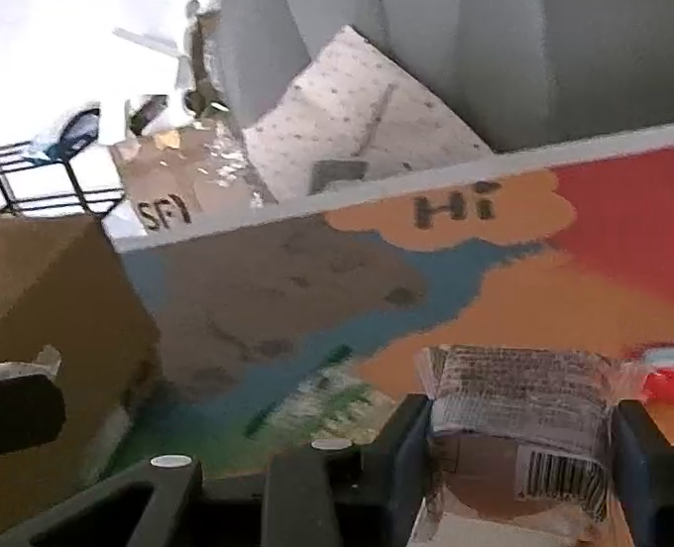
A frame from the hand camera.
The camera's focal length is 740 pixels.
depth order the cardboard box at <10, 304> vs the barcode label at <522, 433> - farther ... The cardboard box
